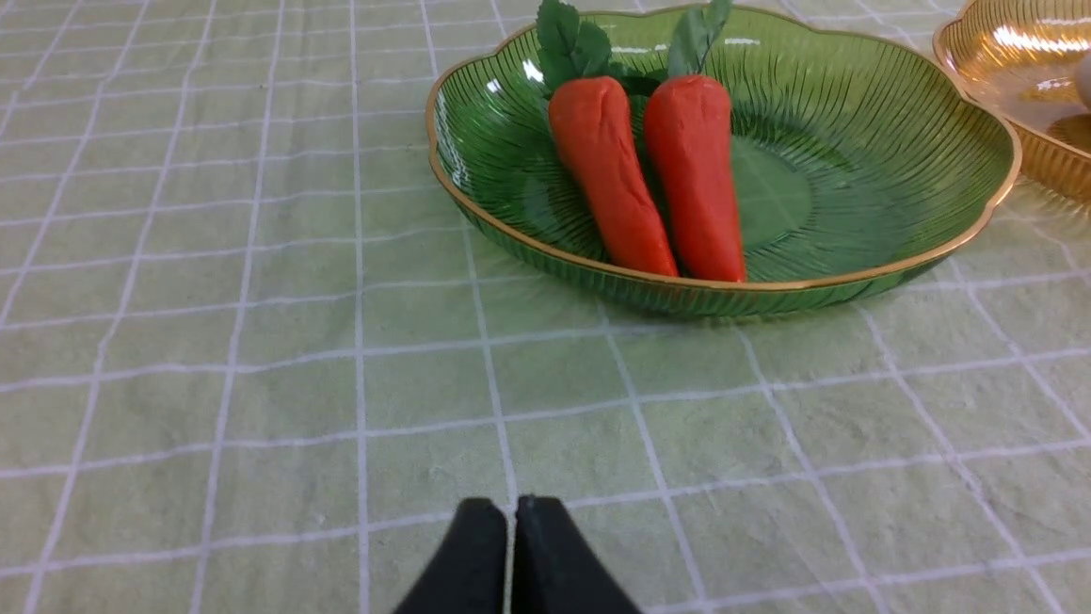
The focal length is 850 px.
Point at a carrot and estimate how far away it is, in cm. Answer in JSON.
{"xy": [687, 116], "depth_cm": 36.7}
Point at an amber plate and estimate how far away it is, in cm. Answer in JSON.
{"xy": [1013, 43], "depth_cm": 45.5}
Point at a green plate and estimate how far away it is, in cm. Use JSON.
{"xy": [875, 161], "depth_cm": 39.9}
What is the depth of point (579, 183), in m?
0.36
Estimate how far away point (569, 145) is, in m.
0.37
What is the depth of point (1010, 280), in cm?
33.6
